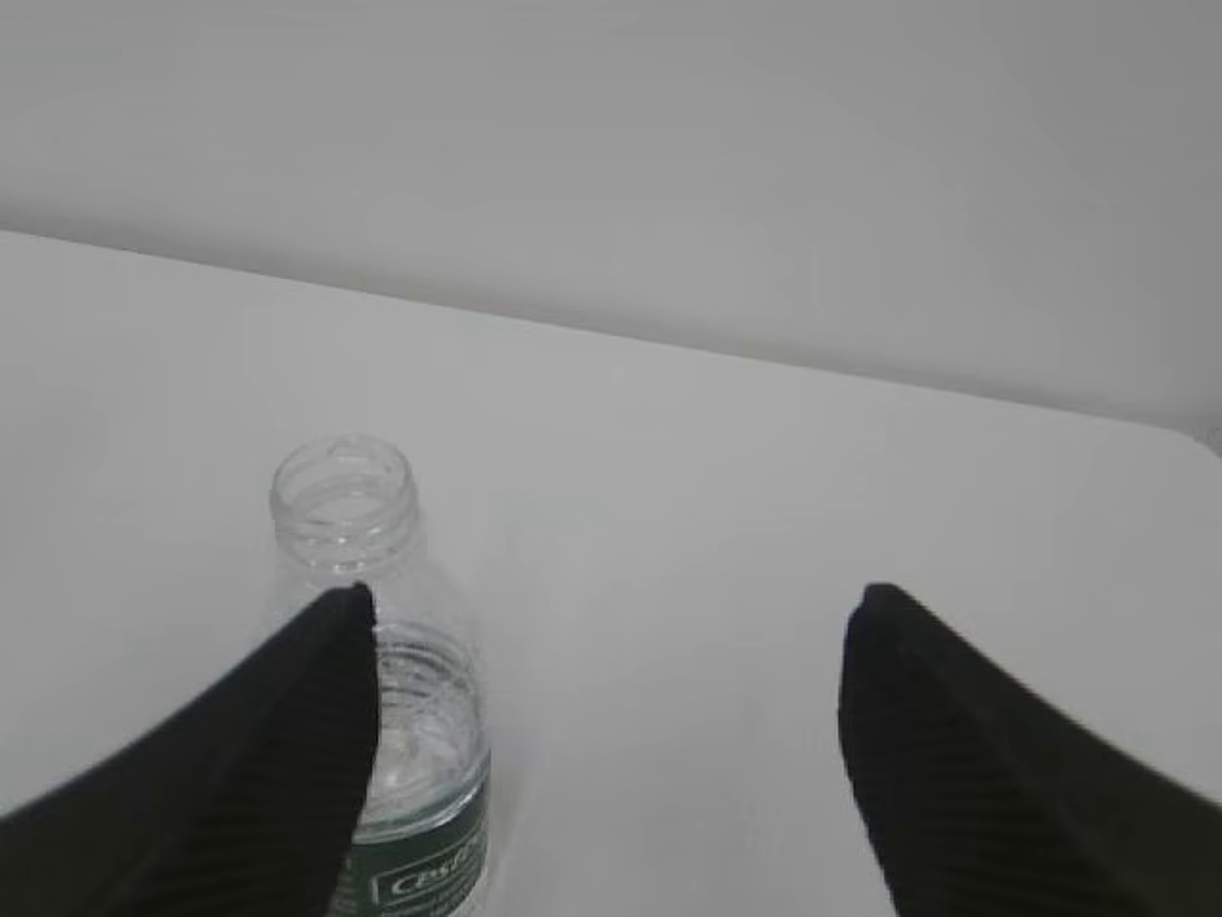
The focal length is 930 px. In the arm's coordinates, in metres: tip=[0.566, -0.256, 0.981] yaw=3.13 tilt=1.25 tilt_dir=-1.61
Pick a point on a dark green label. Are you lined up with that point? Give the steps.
Dark green label: at (422, 874)
Where the gripper would land if it went straight down: below the picture
Error right in the picture ≈ -0.033 m
Error up in the picture ≈ 0.031 m
Picture right, in the arm's axes = (cos(yaw), sin(yaw)) = (cos(3.13), sin(3.13)) = (-1.000, 0.012)
Picture up, in the arm's axes = (-sin(yaw), cos(yaw)) = (-0.012, -1.000)
Move = error right × picture right + error up × picture up = -0.033 × (-1.000, 0.012) + 0.031 × (-0.012, -1.000) = (0.033, -0.031) m
Target = tip + move = (0.566, -0.256) + (0.033, -0.031) = (0.599, -0.287) m
Length of the move = √(0.033² + (-0.031)²) = 0.045 m
Lined up (within 0.02 m)? 0.045 ≥ 0.02, so no
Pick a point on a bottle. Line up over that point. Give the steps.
Bottle: at (346, 505)
Where the gripper would land if it went straight down: below the picture
Error right in the picture ≈ -0.051 m
Error up in the picture ≈ 0.067 m
Picture right, in the arm's axes = (cos(yaw), sin(yaw)) = (cos(3.13), sin(3.13)) = (-1.000, 0.012)
Picture up, in the arm's axes = (-sin(yaw), cos(yaw)) = (-0.012, -1.000)
Move = error right × picture right + error up × picture up = -0.051 × (-1.000, 0.012) + 0.067 × (-0.012, -1.000) = (0.050, -0.068) m
Target = tip + move = (0.566, -0.256) + (0.050, -0.068) = (0.616, -0.324) m
Length of the move = √(0.050² + (-0.068)²) = 0.084 m
Lined up already (within 0.02 m)? 0.084 ≥ 0.02, so no
